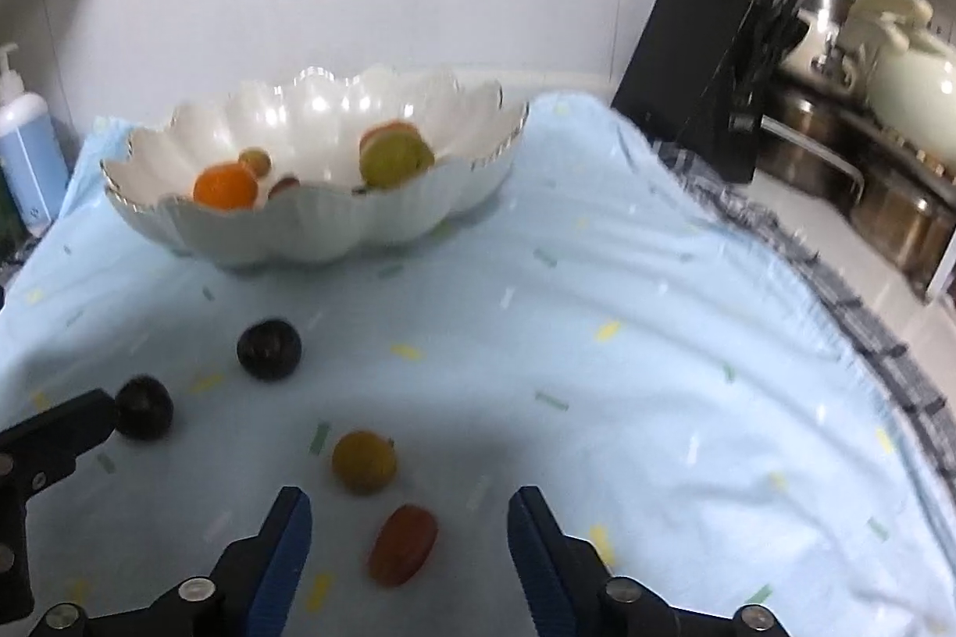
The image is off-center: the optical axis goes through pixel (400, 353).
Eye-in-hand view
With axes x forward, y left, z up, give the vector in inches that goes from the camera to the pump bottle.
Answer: [11.0, 12.7, 7.2]
